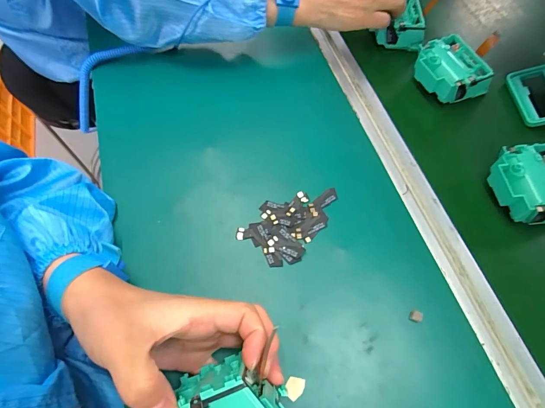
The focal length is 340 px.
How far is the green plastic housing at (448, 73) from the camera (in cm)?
41.9
